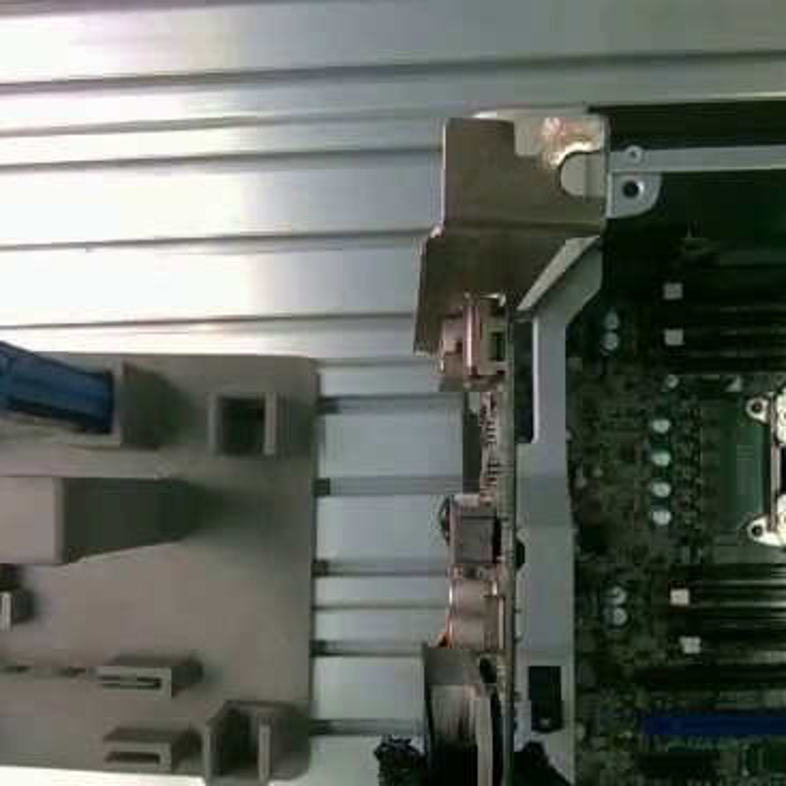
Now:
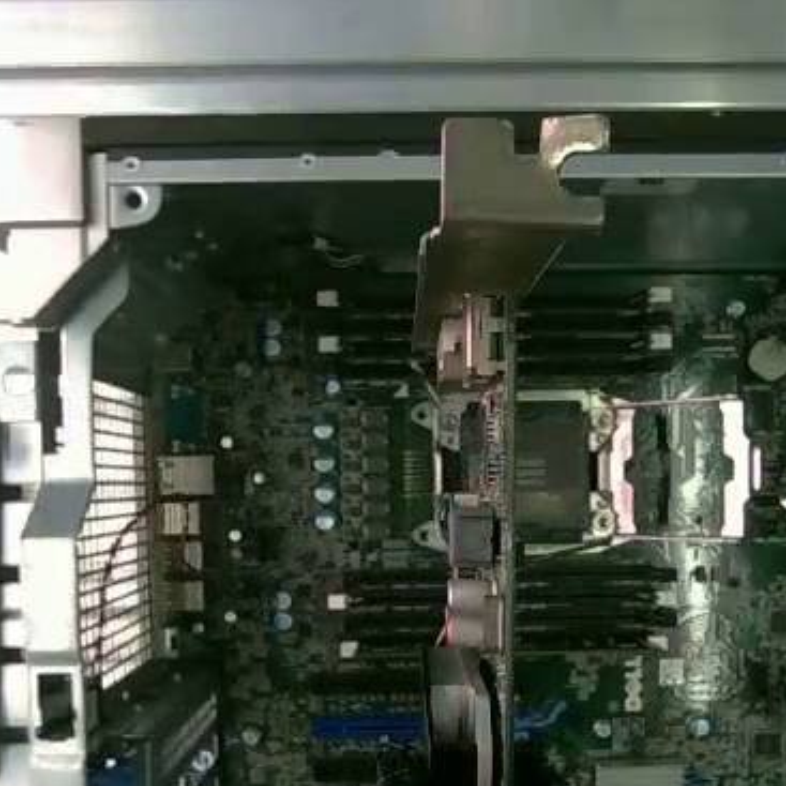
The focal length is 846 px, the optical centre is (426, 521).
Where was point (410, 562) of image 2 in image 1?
[739, 557]
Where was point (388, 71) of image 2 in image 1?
[712, 63]
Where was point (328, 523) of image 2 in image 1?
[666, 518]
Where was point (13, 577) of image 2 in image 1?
[338, 570]
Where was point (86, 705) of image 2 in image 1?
[567, 696]
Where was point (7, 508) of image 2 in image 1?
[322, 502]
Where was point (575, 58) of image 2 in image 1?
out of view
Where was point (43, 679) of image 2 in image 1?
[535, 669]
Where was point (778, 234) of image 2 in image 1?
out of view
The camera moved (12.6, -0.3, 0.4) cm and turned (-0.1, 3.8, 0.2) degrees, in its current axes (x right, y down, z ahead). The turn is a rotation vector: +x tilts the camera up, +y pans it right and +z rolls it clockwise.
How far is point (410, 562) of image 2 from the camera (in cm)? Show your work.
In image 1: (739, 557)
Lens distortion: small
With the camera's turn undone = (739, 557) rotated by (0.1, -3.8, -0.2) degrees = (677, 554)
Parallax in x = 677 - 410 = 267 px
Pixels from centre = 677 - 426 = 251 px
Depth = (focal length · move right - pixels from centre · move ahead) / parallax = (846 · 12.6 - 251 · 0.4) / 267 = (10659.6 - 100.4) / 267 = 10559.2 / 267 = 39.5 cm
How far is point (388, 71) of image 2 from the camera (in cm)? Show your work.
In image 1: (712, 63)
Lens distortion: small
With the camera's turn undone = (712, 63) rotated by (0.1, -3.8, -0.2) degrees = (649, 69)
Parallax in x = 649 - 388 = 261 px
Pixels from centre = 649 - 426 = 223 px
Depth = (focal length · move right - pixels from centre · move ahead) / parallax = (846 · 12.6 - 223 · 0.4) / 261 = (10659.6 - 89.2) / 261 = 10570.4 / 261 = 40.5 cm
